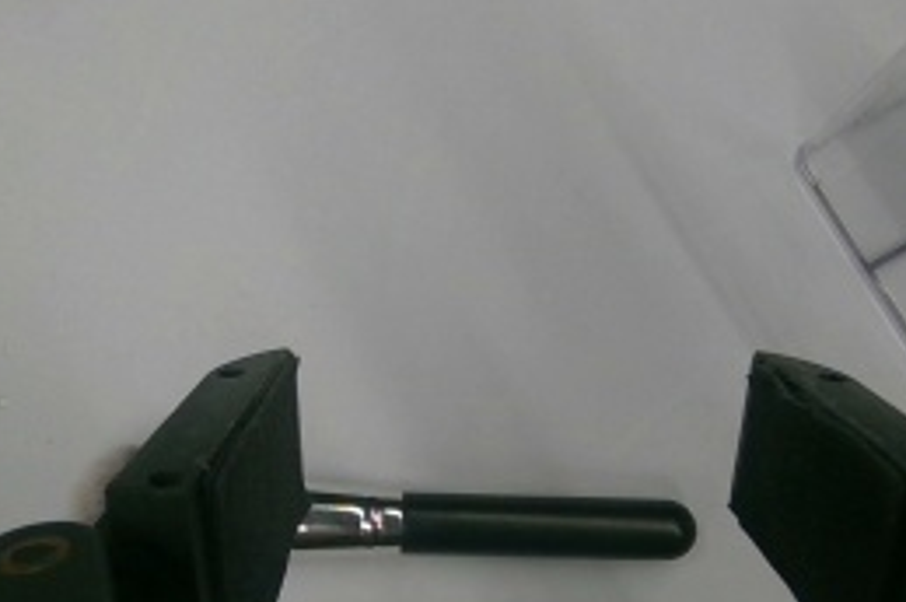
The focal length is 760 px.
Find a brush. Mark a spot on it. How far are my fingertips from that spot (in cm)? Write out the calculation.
Where the fingertips would meet: pixel (520, 446), depth ≈ 11.2 cm
Brush: pixel (543, 530), depth ≈ 19.7 cm
Forward = object depth - fingertip depth = 19.7 - 11.2 = 8.5 cm
Right of the fingertips ≈ 1.3 cm
Down from the fingertips ≈ 2.8 cm
Straight-line distance = √(forward² + right² + down²) = √(8.5² + 1.3² + 2.8²) = 9.0 cm
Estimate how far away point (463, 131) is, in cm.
23.2
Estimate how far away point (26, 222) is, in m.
0.220
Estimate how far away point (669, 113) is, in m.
0.236
